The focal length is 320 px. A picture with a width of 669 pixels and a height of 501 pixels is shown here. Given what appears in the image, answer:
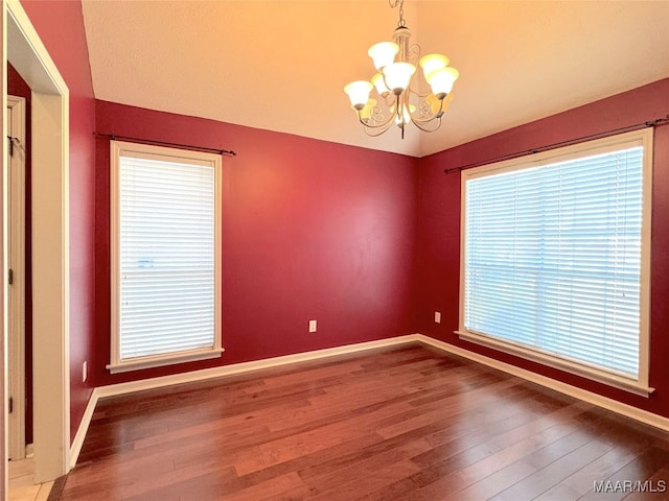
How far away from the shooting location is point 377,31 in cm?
272

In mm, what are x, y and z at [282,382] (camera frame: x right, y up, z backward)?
(-478, -1221, -2938)

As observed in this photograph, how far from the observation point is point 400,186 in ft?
13.6

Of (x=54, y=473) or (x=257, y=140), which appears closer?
(x=54, y=473)

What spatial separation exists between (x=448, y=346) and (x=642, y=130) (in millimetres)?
2706

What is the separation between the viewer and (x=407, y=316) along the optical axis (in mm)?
4238

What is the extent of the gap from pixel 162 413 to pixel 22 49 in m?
2.31

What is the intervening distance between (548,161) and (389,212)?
1.75 meters

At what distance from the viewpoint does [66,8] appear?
5.74 ft

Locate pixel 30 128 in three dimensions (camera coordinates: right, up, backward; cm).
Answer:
(-170, 68, -178)

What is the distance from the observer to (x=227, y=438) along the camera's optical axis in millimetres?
2084

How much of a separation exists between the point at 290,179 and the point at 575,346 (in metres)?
3.06

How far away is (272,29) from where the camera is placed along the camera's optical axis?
2496 millimetres

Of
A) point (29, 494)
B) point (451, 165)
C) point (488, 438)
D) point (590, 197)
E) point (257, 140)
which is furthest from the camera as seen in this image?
point (451, 165)

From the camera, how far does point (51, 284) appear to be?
164cm

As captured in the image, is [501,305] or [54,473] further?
[501,305]

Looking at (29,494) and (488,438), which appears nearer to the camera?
(29,494)

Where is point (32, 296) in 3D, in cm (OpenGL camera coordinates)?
(-153, -24, -161)

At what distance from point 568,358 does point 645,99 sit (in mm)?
2099

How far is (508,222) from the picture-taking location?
3.26 metres

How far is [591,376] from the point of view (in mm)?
2600

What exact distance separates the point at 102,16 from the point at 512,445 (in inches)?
155

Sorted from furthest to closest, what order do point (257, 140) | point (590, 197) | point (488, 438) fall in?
1. point (257, 140)
2. point (590, 197)
3. point (488, 438)
